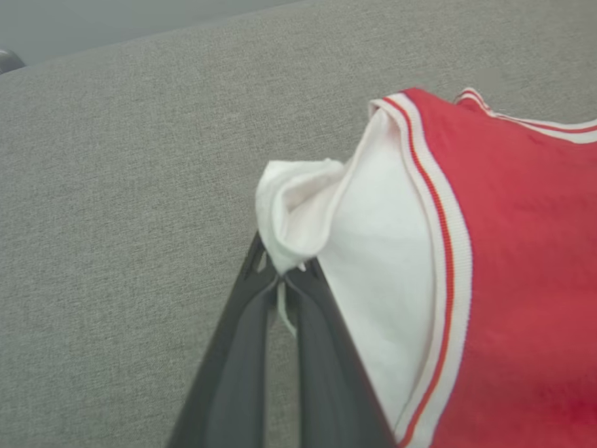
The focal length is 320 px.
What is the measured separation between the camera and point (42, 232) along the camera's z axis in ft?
0.630

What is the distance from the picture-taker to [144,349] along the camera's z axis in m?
0.169

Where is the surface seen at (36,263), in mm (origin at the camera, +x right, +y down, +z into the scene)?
(-164, 25, 185)

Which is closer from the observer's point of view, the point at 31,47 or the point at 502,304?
the point at 502,304

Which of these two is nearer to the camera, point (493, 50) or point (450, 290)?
point (450, 290)

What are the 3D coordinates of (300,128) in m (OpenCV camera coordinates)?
(0.002, -0.068, 0.223)

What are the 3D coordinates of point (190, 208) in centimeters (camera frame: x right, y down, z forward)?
(-6.9, -1.0, 19.8)

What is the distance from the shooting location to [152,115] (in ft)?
0.751

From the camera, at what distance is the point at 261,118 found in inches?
8.90

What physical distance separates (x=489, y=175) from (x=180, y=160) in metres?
0.191

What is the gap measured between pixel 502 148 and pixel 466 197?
0.051 meters

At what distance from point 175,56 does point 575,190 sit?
0.302 m

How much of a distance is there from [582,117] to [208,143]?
0.858 ft

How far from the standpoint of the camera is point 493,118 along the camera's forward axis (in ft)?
0.711

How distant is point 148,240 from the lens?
191 millimetres

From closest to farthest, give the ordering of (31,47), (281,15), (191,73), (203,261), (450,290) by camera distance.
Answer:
(450,290) < (203,261) < (191,73) < (281,15) < (31,47)

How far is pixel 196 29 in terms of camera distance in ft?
0.933

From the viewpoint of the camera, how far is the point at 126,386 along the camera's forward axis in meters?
0.163

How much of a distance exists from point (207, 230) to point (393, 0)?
276mm

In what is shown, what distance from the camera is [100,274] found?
0.183 m

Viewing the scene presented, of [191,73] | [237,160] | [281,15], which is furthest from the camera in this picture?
[281,15]

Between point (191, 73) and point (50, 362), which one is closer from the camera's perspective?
point (50, 362)

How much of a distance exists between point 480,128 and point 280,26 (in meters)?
0.187
